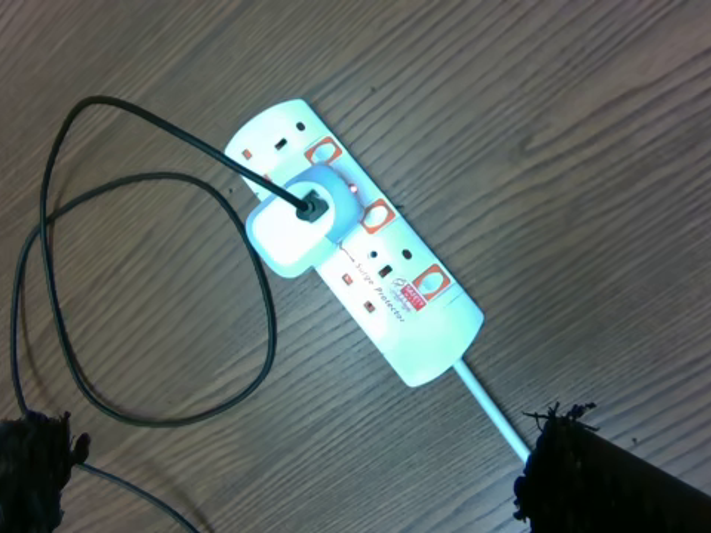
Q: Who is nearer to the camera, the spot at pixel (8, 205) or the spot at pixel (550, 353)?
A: The spot at pixel (550, 353) is in front.
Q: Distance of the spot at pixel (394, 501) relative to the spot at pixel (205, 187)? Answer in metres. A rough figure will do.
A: I get 0.26 m.
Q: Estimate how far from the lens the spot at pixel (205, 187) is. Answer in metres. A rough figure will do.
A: It's roughly 0.35 m from the lens.
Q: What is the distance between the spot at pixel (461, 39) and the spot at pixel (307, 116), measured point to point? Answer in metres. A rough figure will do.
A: I get 0.11 m.
